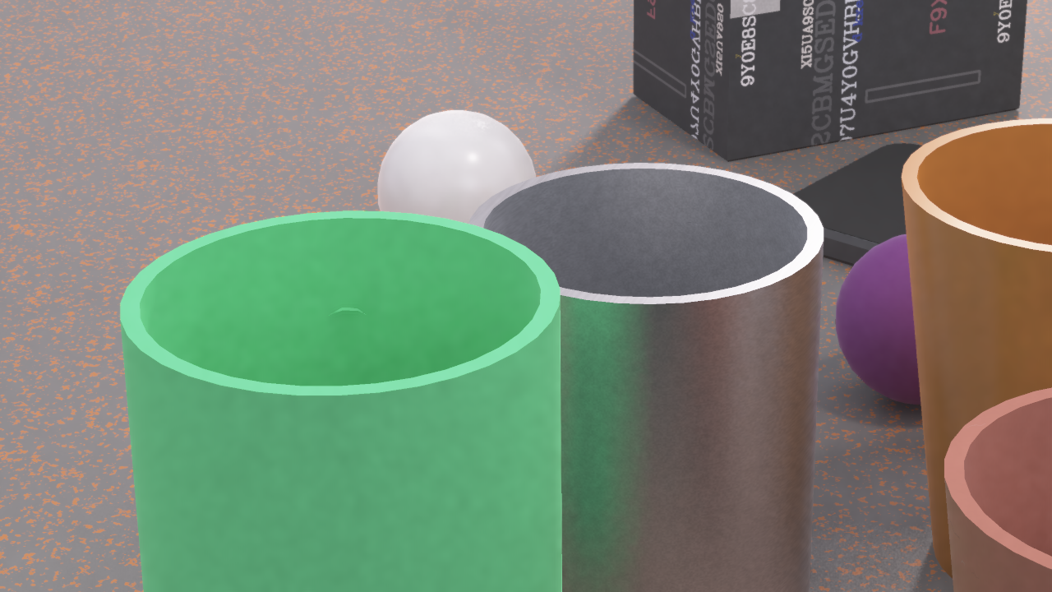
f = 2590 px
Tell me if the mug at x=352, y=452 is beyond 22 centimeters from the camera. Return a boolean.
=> True
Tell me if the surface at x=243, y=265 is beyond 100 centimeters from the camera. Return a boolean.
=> False
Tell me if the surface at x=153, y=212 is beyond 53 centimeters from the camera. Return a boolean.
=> True
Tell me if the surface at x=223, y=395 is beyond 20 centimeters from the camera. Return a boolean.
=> True
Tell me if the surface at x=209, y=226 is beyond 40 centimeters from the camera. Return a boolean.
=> True
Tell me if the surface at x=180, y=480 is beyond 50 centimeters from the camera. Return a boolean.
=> False
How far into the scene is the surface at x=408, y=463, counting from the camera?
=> 37.7 centimeters
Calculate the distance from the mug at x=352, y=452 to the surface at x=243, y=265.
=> 6.3 centimeters
